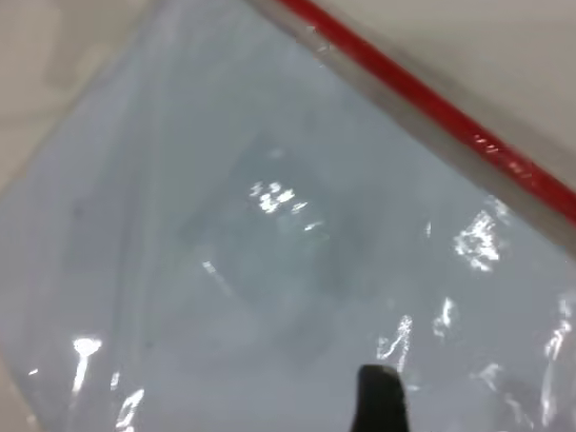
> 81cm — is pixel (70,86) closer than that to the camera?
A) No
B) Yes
B
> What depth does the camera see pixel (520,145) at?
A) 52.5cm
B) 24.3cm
B
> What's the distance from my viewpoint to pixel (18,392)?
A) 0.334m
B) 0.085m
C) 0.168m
A
